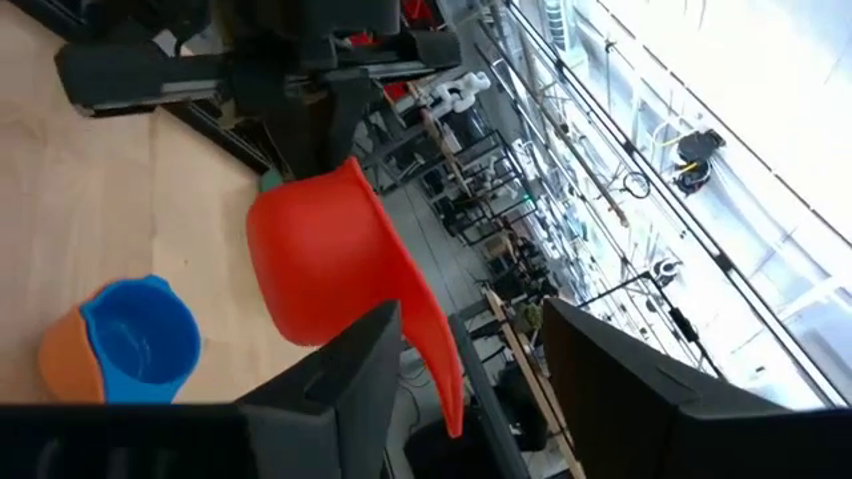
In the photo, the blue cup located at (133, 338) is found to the left of the gripper.
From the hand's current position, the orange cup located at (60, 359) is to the left.
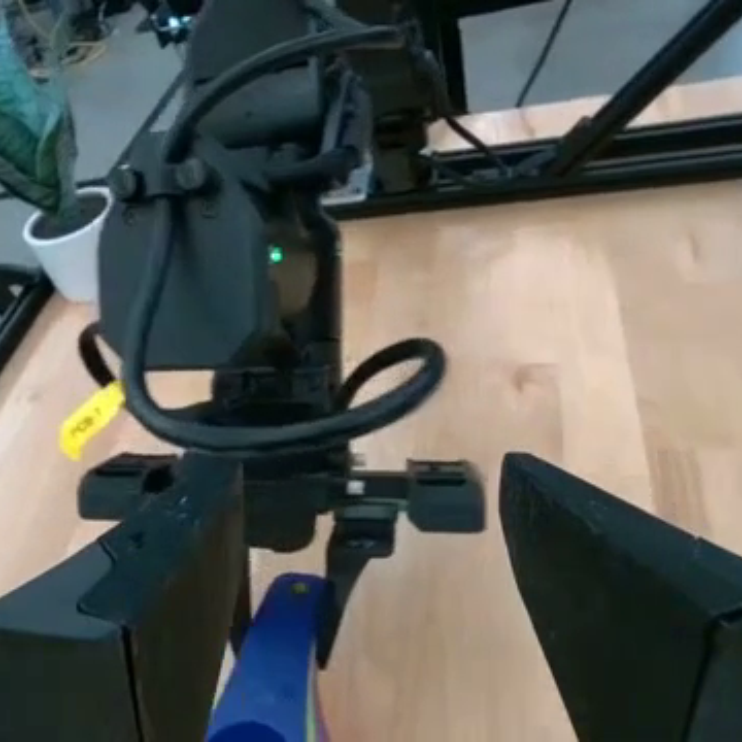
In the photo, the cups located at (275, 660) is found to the left of the gripper.
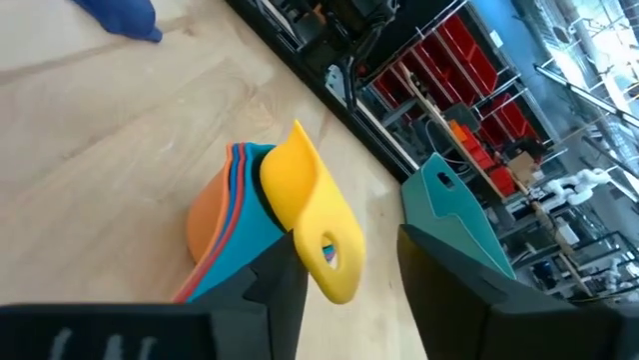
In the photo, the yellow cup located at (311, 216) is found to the left of the gripper.
